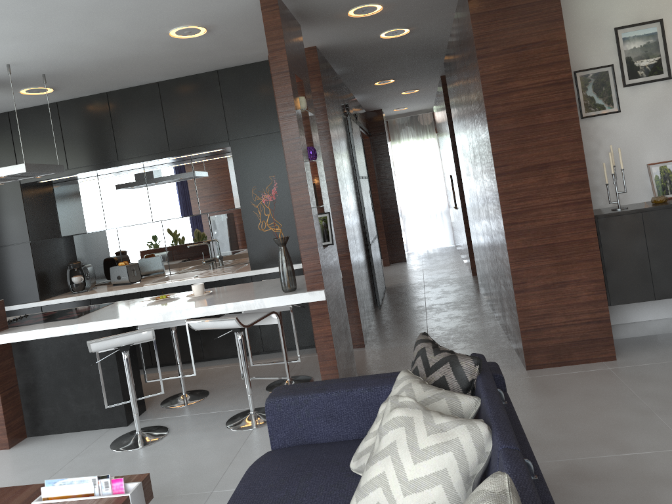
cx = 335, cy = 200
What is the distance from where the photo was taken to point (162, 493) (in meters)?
2.85

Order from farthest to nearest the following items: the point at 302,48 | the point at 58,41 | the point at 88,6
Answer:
the point at 302,48 → the point at 58,41 → the point at 88,6

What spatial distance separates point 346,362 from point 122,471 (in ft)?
4.81

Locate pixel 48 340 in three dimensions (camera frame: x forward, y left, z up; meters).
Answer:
(3.94, 1.95, -0.95)

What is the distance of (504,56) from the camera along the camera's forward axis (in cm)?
366

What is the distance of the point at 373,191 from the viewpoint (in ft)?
30.8

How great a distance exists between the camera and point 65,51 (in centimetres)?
391

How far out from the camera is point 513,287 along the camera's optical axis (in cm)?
370

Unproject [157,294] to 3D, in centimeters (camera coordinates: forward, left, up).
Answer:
(524, 162, -86)

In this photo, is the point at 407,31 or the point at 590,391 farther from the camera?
the point at 407,31

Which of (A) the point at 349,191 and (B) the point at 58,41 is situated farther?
(A) the point at 349,191

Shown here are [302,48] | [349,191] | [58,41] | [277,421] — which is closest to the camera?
[277,421]

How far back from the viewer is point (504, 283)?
4.10 metres

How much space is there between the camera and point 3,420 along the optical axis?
3804 mm

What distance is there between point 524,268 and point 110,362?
279 cm

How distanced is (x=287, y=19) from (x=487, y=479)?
3075 mm

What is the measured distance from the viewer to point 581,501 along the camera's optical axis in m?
2.23

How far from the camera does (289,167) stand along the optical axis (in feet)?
11.4

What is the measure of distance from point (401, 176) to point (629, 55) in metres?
6.94

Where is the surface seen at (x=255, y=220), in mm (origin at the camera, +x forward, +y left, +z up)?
(5093, 706, -175)

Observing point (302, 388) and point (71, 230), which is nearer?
point (302, 388)

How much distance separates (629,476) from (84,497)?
2142 millimetres

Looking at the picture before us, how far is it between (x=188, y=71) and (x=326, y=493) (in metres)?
3.90
